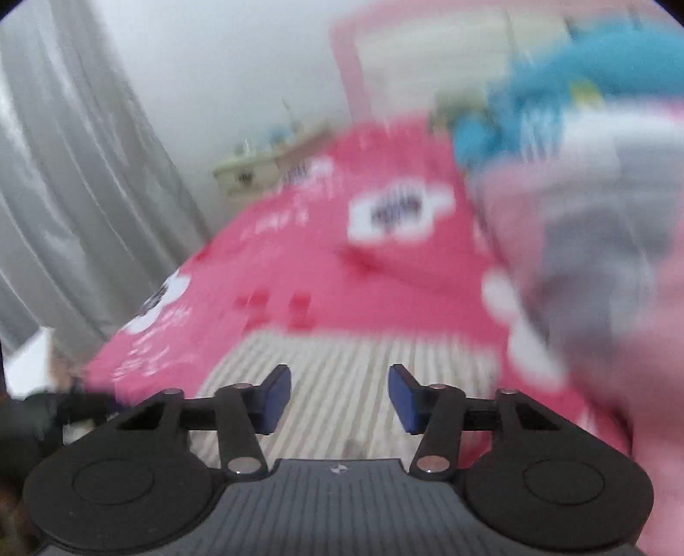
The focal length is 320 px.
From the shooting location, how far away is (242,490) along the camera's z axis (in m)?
0.047

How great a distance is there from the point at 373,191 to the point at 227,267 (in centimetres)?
37.8

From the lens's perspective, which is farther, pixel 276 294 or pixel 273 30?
pixel 273 30

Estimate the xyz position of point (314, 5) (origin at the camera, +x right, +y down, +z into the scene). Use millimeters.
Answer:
(-114, -1120, 995)

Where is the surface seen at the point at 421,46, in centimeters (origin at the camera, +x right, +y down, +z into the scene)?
(28.6, -84.1, 94.2)

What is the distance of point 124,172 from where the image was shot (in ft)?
3.875

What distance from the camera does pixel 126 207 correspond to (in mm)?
1203

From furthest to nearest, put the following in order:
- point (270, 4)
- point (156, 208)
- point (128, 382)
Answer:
point (156, 208)
point (270, 4)
point (128, 382)

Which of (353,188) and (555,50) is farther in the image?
(353,188)

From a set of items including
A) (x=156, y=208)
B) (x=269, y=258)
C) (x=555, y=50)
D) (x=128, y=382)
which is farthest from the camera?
(x=156, y=208)

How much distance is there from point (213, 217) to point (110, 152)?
68.2cm

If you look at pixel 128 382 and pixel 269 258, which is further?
pixel 269 258

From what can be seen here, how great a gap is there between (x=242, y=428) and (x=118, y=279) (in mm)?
1462

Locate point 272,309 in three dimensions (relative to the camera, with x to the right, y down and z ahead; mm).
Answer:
(-112, 50, 515)

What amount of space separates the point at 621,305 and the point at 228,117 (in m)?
1.670

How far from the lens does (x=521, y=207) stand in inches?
11.76

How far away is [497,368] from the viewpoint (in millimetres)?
294

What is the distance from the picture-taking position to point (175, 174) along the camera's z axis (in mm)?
1437

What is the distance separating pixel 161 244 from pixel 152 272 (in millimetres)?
140

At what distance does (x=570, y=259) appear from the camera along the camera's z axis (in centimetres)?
22.3

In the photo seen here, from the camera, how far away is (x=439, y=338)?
1.173ft

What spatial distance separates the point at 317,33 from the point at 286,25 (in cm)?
15.3

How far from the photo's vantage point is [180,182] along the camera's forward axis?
1.469 metres
